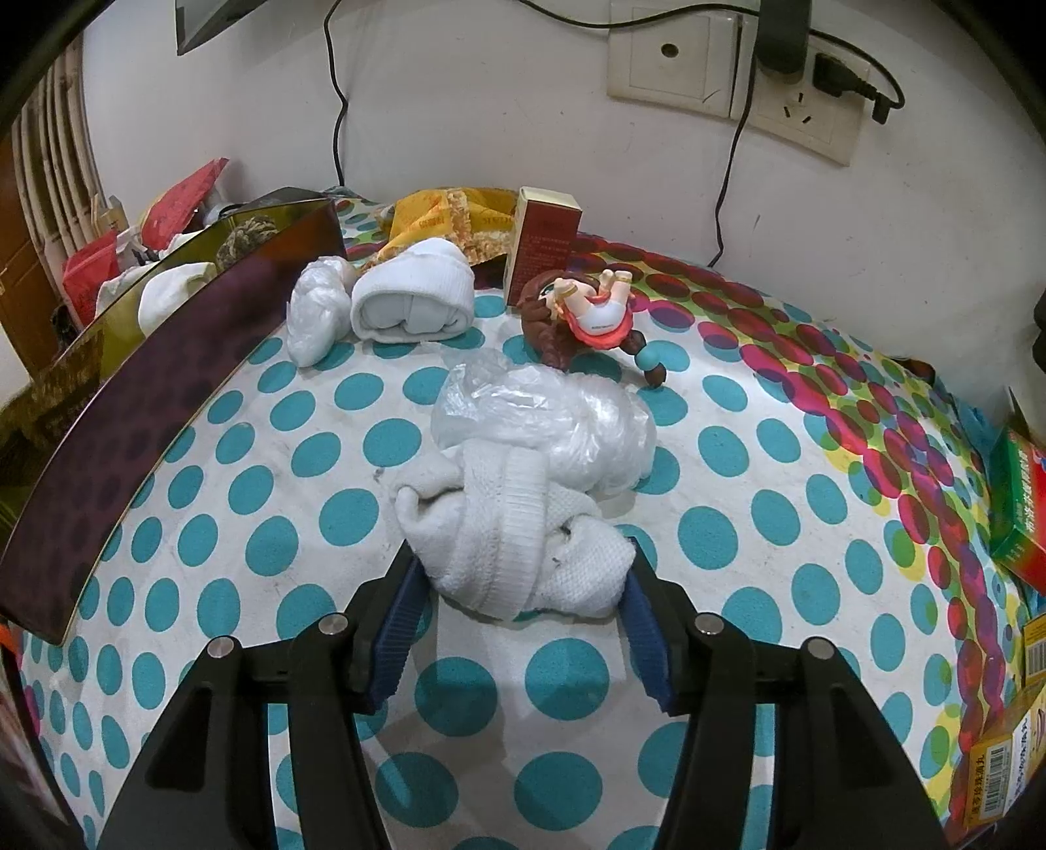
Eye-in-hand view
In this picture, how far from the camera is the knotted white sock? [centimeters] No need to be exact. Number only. 9
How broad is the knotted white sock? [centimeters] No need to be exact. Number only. 6
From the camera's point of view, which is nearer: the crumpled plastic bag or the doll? crumpled plastic bag
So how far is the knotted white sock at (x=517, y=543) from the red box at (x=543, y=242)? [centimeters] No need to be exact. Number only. 15
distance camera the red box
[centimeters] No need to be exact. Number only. 18
